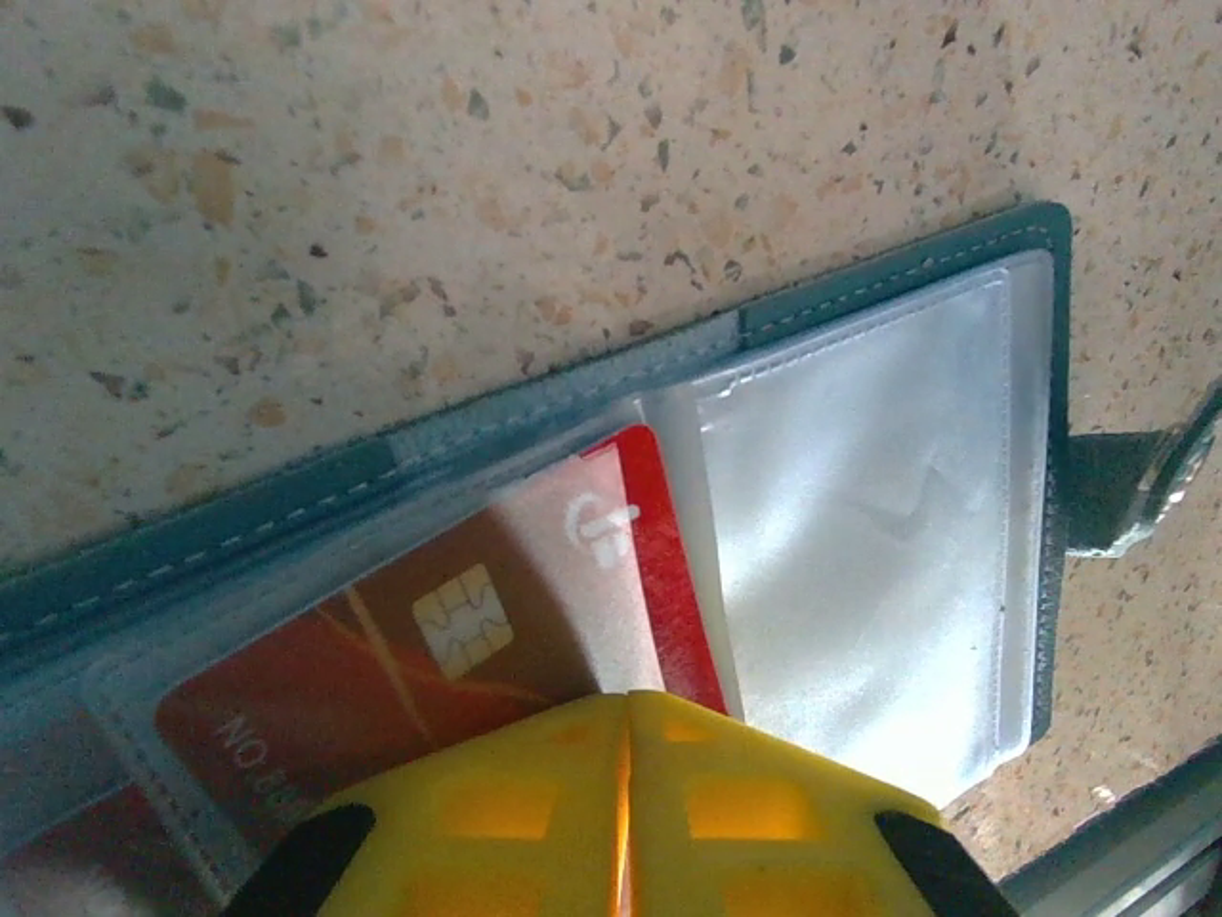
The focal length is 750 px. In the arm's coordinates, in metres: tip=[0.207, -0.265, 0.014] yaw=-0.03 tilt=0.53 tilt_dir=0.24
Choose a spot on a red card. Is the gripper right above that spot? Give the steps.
Red card: at (440, 648)
Spot straight below the gripper: (594, 698)
Offset right in the picture ≈ -0.022 m
Offset up in the picture ≈ 0.018 m
Picture right, in the arm's axes = (cos(yaw), sin(yaw)) = (cos(-0.03), sin(-0.03)) = (1.000, -0.030)
Picture up, in the arm's axes = (-sin(yaw), cos(yaw)) = (0.030, 1.000)
Move = offset right × picture right + offset up × picture up = -0.022 × (1.000, -0.030) + 0.018 × (0.030, 1.000) = (-0.021, 0.019) m
Target = tip + move = (0.207, -0.265) + (-0.021, 0.019) = (0.186, -0.246) m
Distance to move = √((-0.021)² + 0.019²) = 0.028 m
Lined up (within 0.02 m)? 0.028 ≥ 0.02, so no
